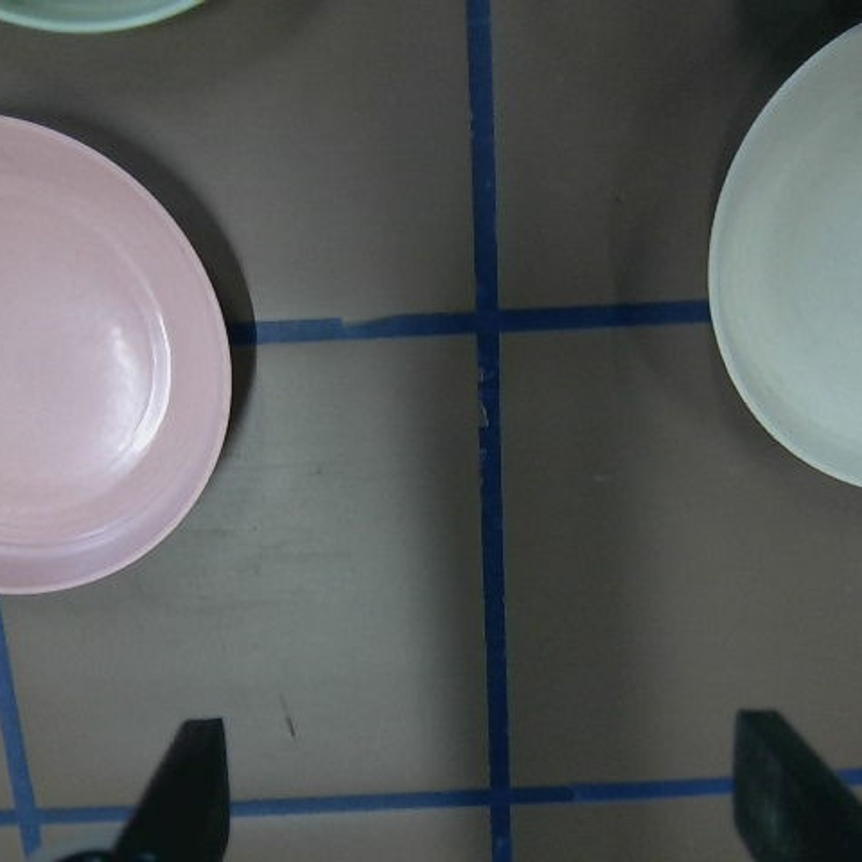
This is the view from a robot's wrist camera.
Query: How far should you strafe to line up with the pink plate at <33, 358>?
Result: left 16.2 centimeters
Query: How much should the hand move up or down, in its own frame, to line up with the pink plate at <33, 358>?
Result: up 6.9 centimeters
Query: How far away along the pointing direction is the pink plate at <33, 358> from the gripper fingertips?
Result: 17.7 centimeters
